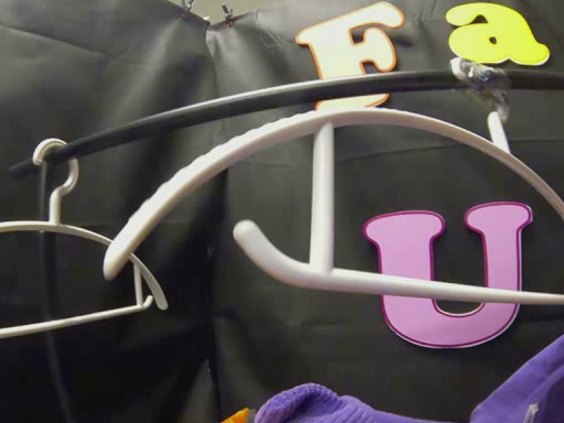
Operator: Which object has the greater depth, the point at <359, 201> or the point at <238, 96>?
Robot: the point at <359, 201>
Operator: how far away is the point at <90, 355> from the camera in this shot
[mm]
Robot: 443 mm
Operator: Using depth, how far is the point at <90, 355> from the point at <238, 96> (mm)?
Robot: 478 mm
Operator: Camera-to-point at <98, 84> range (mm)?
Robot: 529 mm
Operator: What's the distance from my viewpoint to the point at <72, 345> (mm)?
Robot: 418 mm
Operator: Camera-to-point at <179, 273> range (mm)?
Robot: 648 mm
